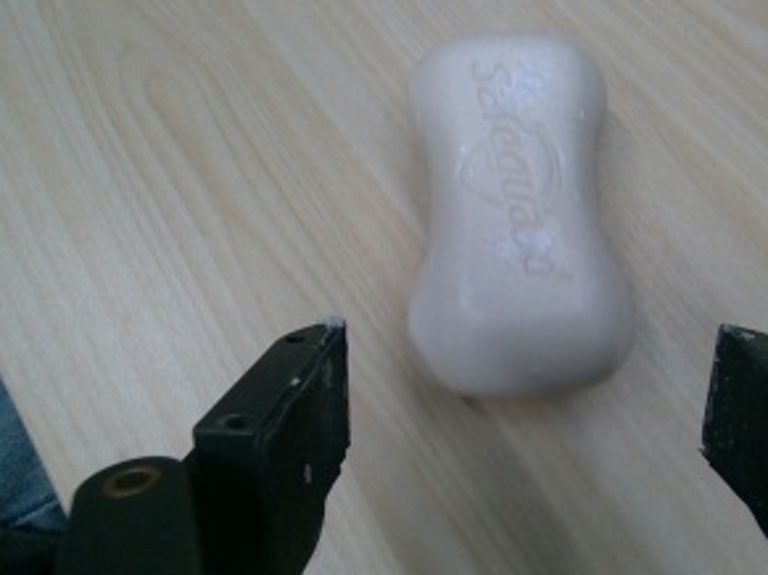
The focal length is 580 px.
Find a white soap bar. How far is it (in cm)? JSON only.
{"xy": [521, 302], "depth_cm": 12.2}
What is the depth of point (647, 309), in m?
0.149
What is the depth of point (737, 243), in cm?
15.4
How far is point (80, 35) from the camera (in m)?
0.174
